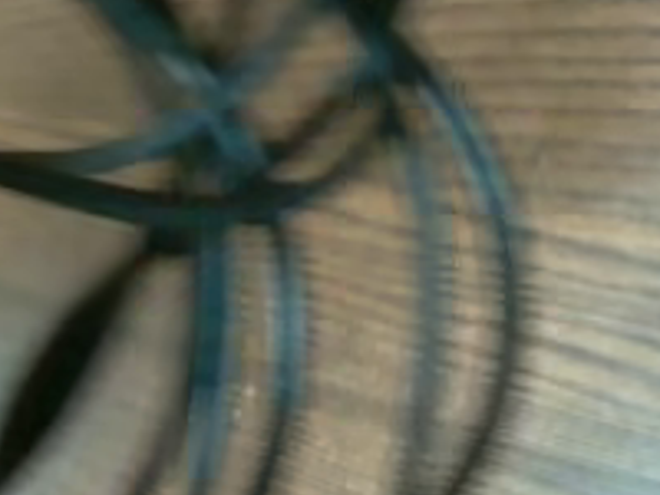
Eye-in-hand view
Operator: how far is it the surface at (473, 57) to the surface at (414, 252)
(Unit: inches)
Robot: Straight line: 2.5 inches.
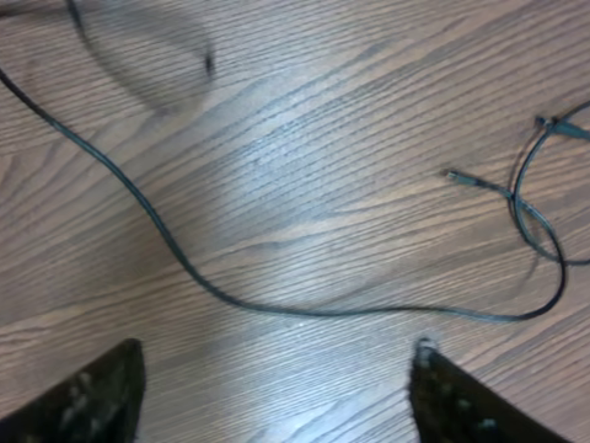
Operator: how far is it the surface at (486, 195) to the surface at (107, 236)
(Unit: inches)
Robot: Straight line: 12.7 inches.
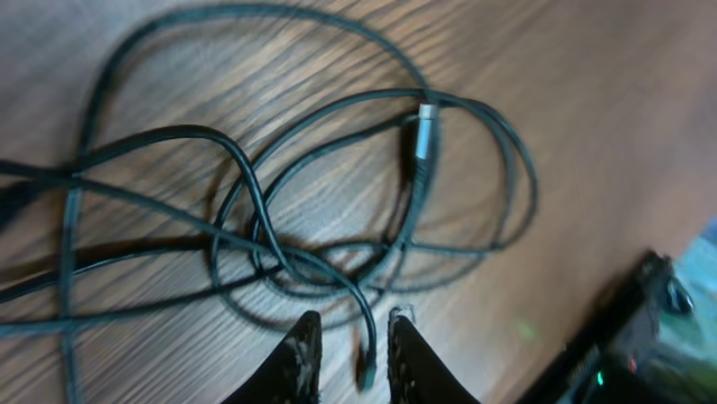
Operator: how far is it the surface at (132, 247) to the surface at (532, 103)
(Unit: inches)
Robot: Straight line: 10.0 inches.
